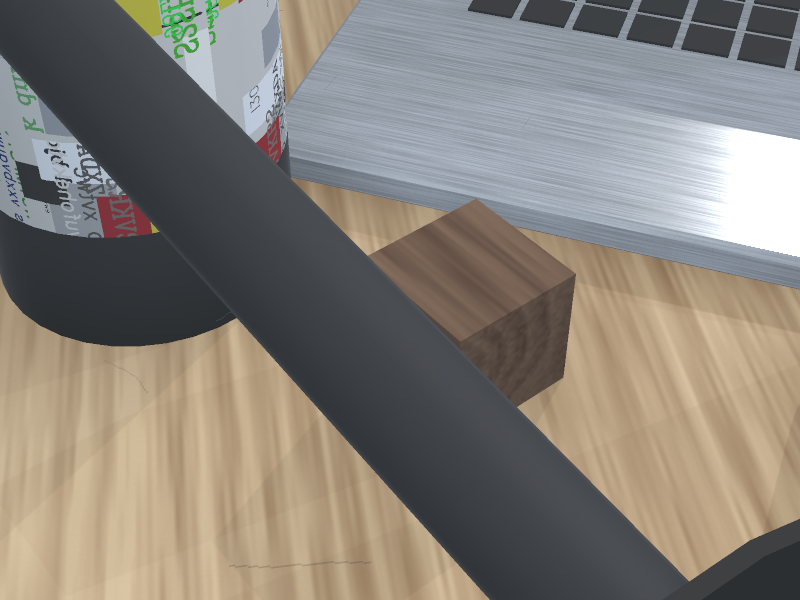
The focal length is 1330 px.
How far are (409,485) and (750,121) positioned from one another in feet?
0.89

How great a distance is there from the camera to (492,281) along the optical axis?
1.085 feet

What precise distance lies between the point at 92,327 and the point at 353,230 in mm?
85

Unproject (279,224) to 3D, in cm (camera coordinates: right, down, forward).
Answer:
(-1.9, -1.2, 20.6)

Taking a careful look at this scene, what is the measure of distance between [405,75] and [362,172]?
0.168 feet

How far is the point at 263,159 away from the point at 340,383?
0.04 metres

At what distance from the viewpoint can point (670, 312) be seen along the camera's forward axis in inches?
14.85

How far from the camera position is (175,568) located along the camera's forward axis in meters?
0.32

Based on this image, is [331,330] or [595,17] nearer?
[331,330]

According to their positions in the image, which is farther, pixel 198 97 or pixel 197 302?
pixel 197 302

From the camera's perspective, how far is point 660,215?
38.9cm

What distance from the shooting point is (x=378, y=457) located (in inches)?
7.60

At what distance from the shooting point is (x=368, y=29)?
0.46m

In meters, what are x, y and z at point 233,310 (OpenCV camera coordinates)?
(-0.027, 0.002, 0.211)

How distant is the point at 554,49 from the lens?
453mm

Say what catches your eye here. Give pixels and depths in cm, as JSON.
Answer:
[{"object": "cube", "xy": [489, 295], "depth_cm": 32.7}]

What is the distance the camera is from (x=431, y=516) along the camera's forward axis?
0.19 metres

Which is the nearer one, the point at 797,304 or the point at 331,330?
the point at 331,330
